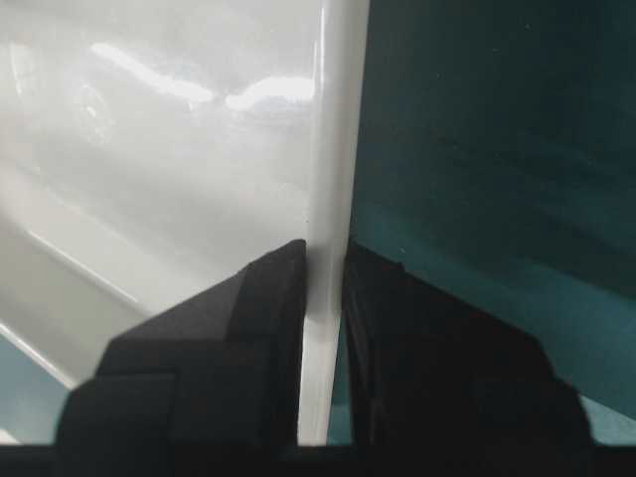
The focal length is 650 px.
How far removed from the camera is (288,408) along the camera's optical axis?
0.119 meters

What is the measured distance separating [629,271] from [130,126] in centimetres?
15.8

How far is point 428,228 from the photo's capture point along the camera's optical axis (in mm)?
171

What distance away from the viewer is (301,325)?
134 millimetres

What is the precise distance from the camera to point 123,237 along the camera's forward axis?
24.9 centimetres

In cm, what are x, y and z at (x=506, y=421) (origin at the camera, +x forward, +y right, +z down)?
(7.7, 2.3, 2.1)

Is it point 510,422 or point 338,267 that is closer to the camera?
point 510,422

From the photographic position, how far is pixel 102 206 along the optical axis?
0.247 meters

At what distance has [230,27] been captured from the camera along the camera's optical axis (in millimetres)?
175

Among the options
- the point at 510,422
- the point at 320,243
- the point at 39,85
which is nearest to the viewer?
the point at 510,422

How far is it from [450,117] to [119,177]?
0.130m

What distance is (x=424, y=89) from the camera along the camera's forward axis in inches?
6.09

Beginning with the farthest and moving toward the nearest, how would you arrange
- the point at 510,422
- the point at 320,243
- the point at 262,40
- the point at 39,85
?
the point at 39,85 > the point at 262,40 > the point at 320,243 > the point at 510,422

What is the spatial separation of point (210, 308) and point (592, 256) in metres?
0.092

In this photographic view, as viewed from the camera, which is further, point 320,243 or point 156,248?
point 156,248

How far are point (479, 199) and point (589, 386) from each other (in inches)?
2.18

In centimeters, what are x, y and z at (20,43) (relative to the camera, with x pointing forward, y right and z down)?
(23.4, -10.7, -7.4)

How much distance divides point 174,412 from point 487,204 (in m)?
0.104

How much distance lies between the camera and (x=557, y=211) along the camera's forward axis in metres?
0.148

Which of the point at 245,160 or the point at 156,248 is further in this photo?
the point at 156,248

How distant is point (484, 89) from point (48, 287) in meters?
0.214

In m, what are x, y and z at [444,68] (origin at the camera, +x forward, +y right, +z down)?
(0.150, 0.030, -0.042)

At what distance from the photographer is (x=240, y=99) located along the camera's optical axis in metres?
0.184
